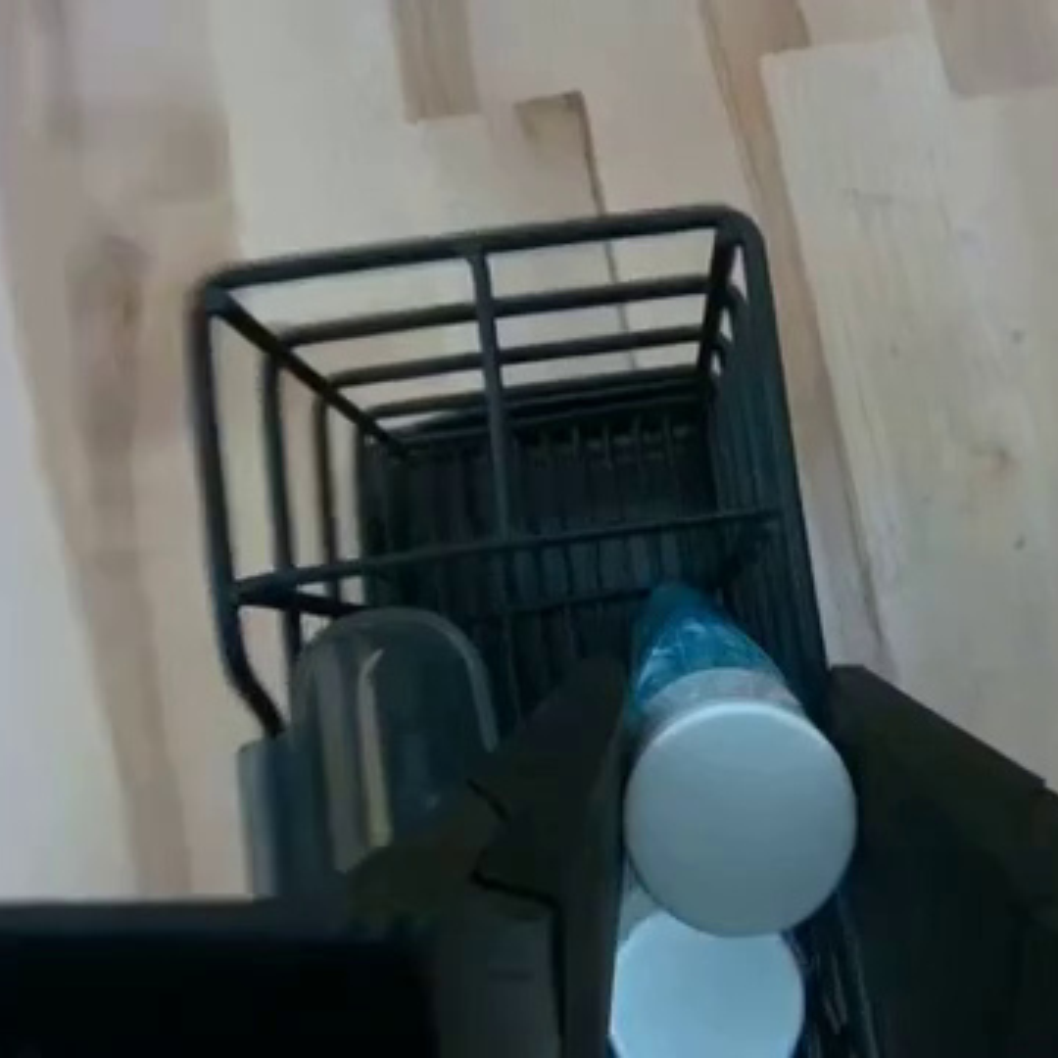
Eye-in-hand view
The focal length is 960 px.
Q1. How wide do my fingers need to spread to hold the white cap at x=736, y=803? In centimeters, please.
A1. 2.0 centimeters

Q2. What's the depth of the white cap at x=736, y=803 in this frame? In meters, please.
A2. 0.082 meters

